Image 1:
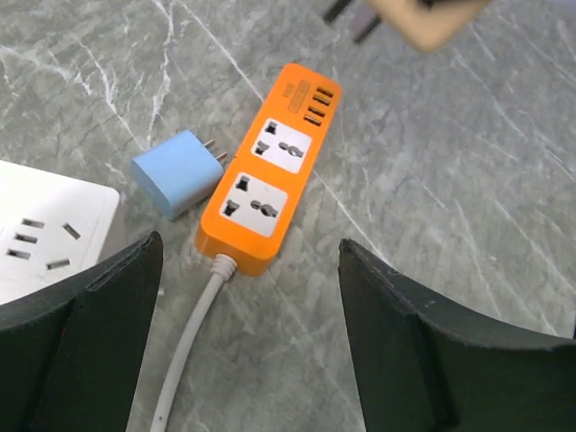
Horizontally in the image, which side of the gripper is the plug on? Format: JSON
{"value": "left"}
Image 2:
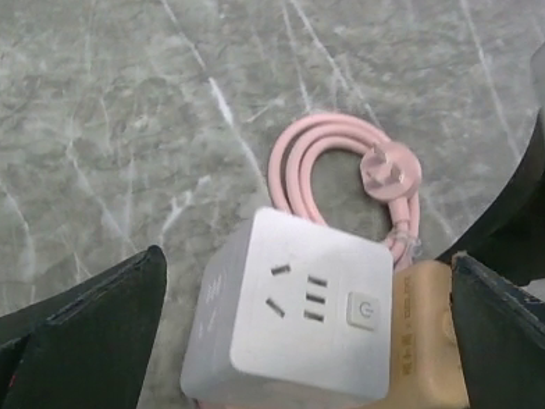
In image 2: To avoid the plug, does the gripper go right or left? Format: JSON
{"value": "left"}
